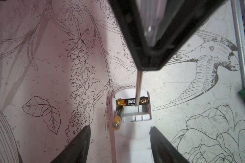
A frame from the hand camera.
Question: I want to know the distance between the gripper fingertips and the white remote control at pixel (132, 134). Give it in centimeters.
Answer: 3.9 centimeters

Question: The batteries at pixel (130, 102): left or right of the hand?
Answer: right

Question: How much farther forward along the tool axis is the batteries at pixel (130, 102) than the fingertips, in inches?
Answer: 1.6 inches

